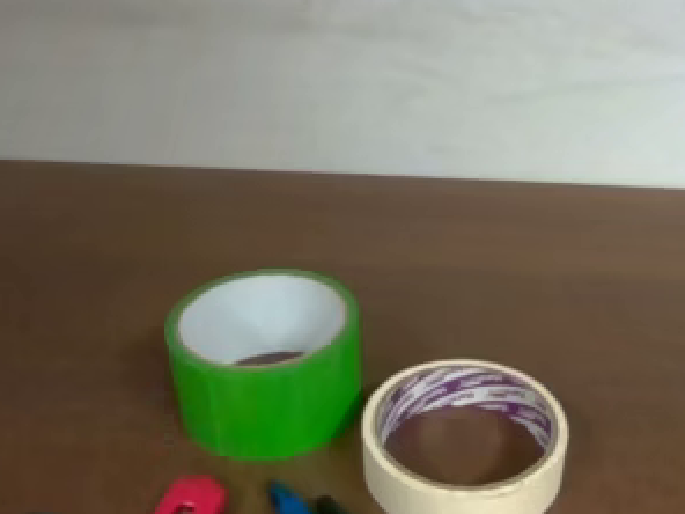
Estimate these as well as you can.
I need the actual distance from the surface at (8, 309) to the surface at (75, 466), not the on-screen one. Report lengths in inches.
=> It's about 6.3 inches.
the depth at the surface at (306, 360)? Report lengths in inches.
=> Looks like 12.9 inches.
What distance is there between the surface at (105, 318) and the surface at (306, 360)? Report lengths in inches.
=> 7.1 inches
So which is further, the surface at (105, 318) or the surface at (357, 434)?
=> The surface at (105, 318) is deeper.
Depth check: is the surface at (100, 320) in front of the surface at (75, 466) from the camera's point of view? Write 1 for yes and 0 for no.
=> 0
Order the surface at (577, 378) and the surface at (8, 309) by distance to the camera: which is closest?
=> Should be the surface at (577, 378).
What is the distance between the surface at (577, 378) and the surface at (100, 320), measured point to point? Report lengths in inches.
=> Estimated: 10.8 inches.
